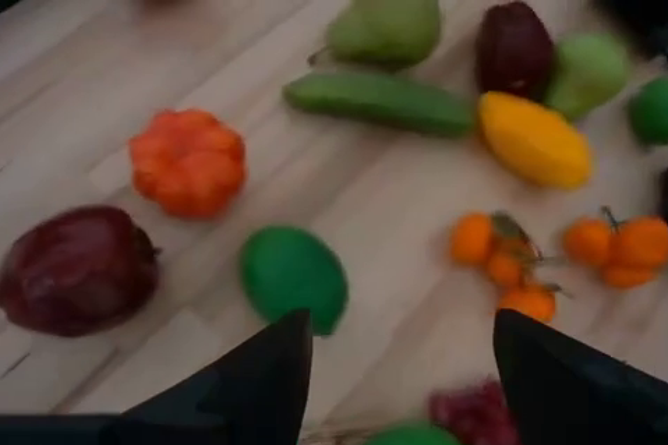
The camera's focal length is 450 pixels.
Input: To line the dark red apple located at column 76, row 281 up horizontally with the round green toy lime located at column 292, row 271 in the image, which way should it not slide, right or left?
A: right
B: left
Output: B
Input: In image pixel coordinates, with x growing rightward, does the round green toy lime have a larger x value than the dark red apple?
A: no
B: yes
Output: B
